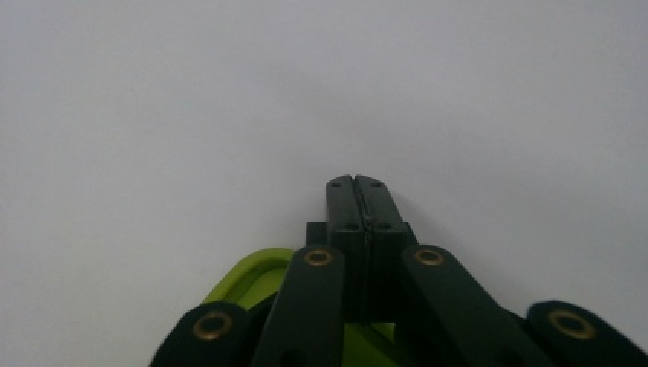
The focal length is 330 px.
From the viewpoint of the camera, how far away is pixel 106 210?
11.8 centimetres

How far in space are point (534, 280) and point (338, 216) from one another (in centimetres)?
7.5

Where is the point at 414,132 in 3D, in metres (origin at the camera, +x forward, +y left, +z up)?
(0.126, -0.035, 0.019)

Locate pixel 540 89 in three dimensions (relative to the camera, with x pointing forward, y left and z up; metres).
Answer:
(0.132, -0.087, 0.038)

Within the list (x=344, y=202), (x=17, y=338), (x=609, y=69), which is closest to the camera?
(x=344, y=202)

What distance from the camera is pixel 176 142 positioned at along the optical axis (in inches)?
5.02

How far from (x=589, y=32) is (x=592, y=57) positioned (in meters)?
0.014

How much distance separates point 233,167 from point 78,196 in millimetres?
57

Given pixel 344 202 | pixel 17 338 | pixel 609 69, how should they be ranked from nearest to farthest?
pixel 344 202, pixel 17 338, pixel 609 69

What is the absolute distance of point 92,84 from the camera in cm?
13.9

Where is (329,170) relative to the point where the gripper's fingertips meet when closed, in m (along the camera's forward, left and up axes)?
(0.009, 0.007, 0.011)

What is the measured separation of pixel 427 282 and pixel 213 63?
12.6 cm

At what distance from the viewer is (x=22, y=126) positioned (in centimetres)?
13.2

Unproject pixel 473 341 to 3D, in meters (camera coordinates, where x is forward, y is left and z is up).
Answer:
(0.047, -0.021, -0.022)

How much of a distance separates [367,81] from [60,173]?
12.4 centimetres

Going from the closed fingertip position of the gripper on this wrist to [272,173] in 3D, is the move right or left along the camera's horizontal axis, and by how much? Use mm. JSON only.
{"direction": "left", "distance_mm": 27}

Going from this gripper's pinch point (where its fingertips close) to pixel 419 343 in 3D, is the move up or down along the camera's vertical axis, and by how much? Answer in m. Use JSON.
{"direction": "down", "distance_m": 0.023}

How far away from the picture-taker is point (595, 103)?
0.423 ft

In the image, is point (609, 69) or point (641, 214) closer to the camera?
point (641, 214)

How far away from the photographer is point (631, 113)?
126 mm

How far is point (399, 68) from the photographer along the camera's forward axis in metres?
0.138

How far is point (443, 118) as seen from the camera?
0.128 meters

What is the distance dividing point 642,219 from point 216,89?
16.2cm

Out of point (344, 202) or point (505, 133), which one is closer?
point (344, 202)

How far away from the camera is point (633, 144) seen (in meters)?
0.122

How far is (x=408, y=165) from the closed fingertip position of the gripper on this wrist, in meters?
0.027

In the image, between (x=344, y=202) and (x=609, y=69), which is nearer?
(x=344, y=202)
